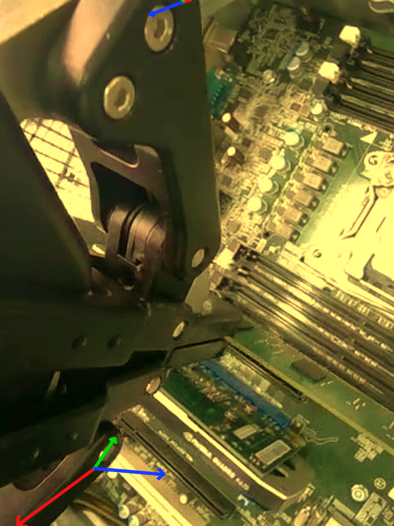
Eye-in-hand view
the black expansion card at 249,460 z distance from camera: 19.2 centimeters
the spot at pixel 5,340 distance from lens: 6.8 centimeters
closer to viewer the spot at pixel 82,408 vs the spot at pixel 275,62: the spot at pixel 82,408
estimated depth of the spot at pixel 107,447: 11.9 centimeters
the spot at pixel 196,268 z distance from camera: 12.6 centimeters
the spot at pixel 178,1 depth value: 7.6 centimeters
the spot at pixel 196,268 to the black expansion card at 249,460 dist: 10.6 centimeters
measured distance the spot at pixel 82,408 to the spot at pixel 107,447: 2.9 centimeters
